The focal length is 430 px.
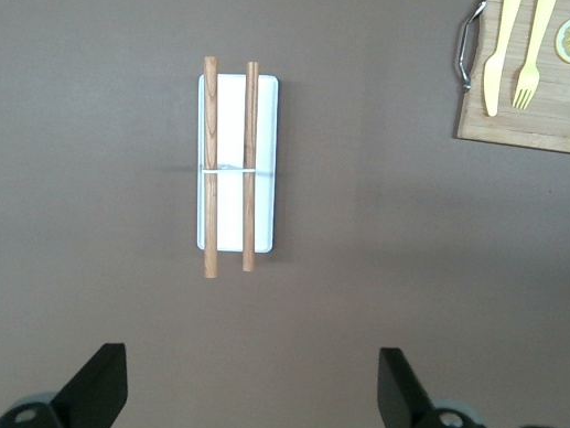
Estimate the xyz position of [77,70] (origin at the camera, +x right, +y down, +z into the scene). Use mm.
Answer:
(-281, -195, 570)

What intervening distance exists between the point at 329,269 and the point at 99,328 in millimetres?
348

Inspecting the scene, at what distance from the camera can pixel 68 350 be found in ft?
2.071

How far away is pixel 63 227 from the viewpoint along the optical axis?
603 millimetres

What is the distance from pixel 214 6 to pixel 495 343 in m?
0.620

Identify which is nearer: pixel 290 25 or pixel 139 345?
pixel 290 25

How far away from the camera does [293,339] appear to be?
62.9 centimetres

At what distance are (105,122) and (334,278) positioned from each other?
15.22 inches

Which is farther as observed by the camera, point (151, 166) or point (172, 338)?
point (172, 338)

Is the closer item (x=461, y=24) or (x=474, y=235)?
(x=461, y=24)

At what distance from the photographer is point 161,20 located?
1.839 feet

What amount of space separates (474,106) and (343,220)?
0.757 feet

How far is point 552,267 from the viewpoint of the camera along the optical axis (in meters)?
0.613

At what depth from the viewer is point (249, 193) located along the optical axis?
1.646 feet

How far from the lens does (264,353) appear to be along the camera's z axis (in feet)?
2.077

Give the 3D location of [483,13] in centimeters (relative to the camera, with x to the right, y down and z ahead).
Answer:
(25.9, -26.2, 55.4)

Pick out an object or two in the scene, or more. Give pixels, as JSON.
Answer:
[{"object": "white tray", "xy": [238, 167]}]

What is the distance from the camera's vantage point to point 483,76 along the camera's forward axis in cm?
56.1
